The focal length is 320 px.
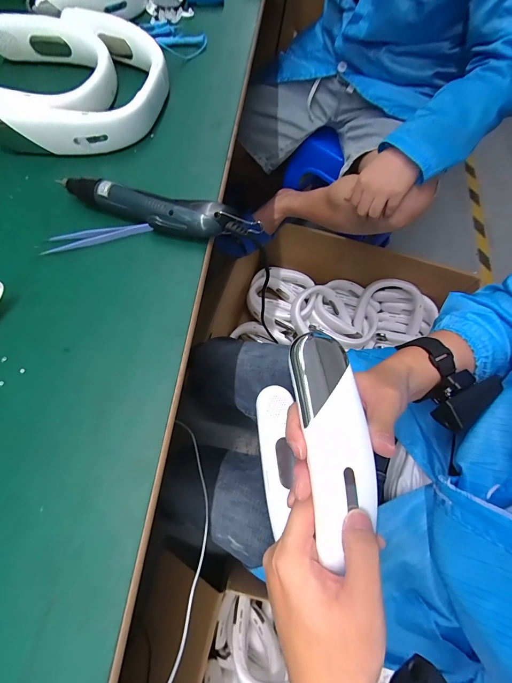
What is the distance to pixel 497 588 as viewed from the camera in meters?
0.24

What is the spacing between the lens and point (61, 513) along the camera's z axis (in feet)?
0.90

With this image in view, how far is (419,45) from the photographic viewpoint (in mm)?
633

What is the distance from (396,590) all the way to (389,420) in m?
0.23

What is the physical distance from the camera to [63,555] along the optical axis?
0.863 ft

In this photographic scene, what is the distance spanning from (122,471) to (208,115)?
0.50m

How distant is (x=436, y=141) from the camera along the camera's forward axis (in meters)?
0.51

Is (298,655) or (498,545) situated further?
(498,545)

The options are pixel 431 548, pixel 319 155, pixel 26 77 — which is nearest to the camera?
pixel 431 548

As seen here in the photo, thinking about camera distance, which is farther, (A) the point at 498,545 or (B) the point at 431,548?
(B) the point at 431,548

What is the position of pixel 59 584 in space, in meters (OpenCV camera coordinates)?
(-0.160, 0.197, 0.256)

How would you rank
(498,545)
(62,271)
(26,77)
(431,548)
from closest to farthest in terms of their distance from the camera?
(498,545) → (431,548) → (62,271) → (26,77)

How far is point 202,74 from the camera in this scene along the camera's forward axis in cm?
51.7

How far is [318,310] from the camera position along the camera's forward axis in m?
1.11

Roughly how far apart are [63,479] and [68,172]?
0.38m

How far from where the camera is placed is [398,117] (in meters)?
0.65

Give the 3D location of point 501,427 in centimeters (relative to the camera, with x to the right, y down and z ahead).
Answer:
(23.3, 8.2, 30.0)

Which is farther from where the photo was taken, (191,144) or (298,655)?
(191,144)

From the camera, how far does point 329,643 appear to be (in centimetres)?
18.1

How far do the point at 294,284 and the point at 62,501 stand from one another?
1.03 m

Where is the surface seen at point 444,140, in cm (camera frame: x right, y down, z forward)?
(30.3, -32.4, 50.7)

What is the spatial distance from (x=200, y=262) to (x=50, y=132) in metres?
0.26

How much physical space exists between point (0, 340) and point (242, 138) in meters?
0.84
